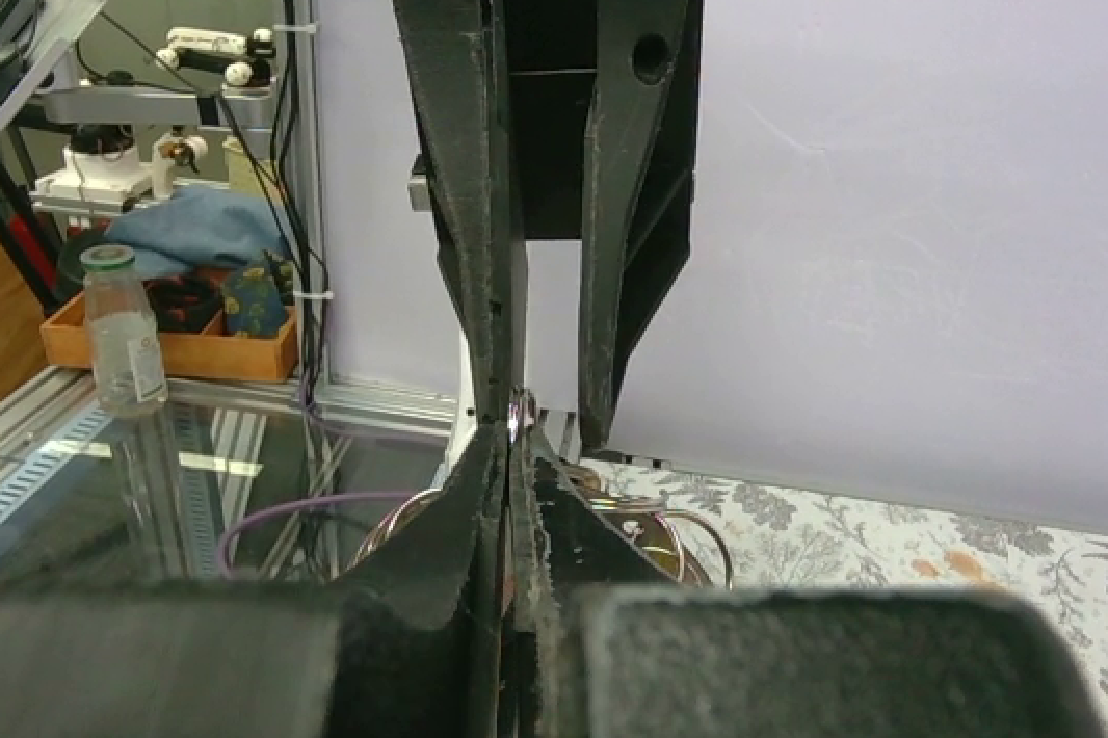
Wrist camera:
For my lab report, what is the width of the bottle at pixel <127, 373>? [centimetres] 5.8
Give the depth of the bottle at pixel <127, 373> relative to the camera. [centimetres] 78.6
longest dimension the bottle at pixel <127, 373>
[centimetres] 16.7
